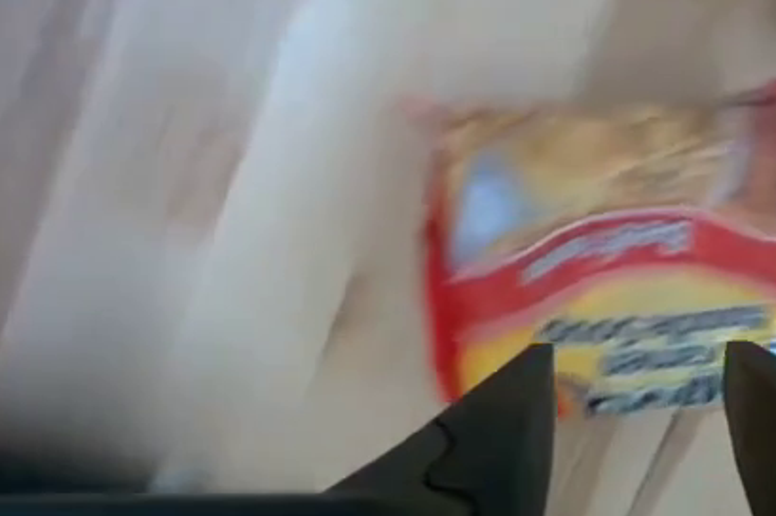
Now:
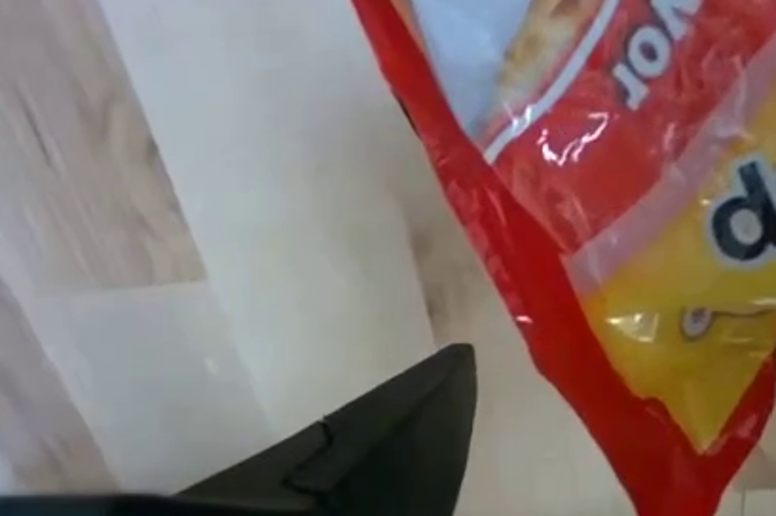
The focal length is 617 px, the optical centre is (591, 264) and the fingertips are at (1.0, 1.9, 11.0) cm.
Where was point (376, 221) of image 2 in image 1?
[335, 264]
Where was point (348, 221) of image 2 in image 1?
[323, 254]
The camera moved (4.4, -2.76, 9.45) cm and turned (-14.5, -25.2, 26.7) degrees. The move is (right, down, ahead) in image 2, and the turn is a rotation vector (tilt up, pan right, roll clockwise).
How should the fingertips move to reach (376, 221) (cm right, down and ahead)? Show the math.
In image 1: (335, 264)
Lens distortion: small
Corrected for the turn = (335, 264) rotated by (14.5, 25.2, -26.7) degrees = (600, 162)
Disparity in x = 600 − 376 = 224 px
Pixels from centre = 600 − 591 = 9 px
Depth = (focal length × move right − pixels from centre × move ahead) ÷ disparity = (617 × 4.4 − 9 × 9.45) ÷ 224 = (2714.8 − 85.05) ÷ 224 = 2629.75 ÷ 224 = 11.7 cm
Right of the camera = (x − centre x) × depth ÷ focal length = (376 − 591) × 11.7 ÷ 617 = -4.1 cm
Down from the camera = (y − centre y) × depth ÷ focal length = (221 − 264) × 11.7 ÷ 617 = -0.8 cm
Offset = (right, down, depth) − fingertips = (-4.1, -0.8, 11.7) − (1.0, 1.9, 11.0) = (-5.1, -2.7, 0.7) cm
Is that point where the fingertips would close? no
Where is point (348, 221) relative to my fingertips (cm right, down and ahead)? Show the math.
In image 1: (323, 254)
Lens distortion: small
Corrected for the turn = (323, 254) rotated by (14.5, 25.2, -26.7) degrees = (587, 159)
Disparity in x = 587 − 348 = 239 px
Pixels from centre = 587 − 591 = -4 px
Depth = (focal length × move right − pixels from centre × move ahead) ÷ disparity = (617 × 4.4 − (-4) × 9.45) ÷ 239 = (2714.8 − (-37.8)) ÷ 239 = 2752.6 ÷ 239 = 11.5 cm
Right of the camera = (x − centre x) × depth ÷ focal length = (348 − 591) × 11.5 ÷ 617 = -4.5 cm
Down from the camera = (y − centre y) × depth ÷ focal length = (221 − 264) × 11.5 ÷ 617 = -0.8 cm
Offset = (right, down, depth) − fingertips = (-4.5, -0.8, 11.5) − (1.0, 1.9, 11.0) = (-5.5, -2.7, 0.5) cm
Is that point where the fingertips would close? no
